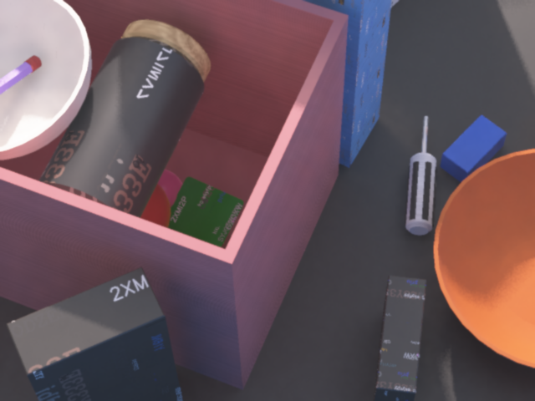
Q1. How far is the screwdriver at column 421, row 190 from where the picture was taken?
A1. 107.4 cm

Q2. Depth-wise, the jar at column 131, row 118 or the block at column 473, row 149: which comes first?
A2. The jar

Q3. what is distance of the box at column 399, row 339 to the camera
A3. 96.4 cm

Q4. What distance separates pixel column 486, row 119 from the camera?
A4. 110.5 cm

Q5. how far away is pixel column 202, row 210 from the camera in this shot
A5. 104.8 cm

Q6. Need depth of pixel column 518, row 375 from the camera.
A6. 102.2 cm

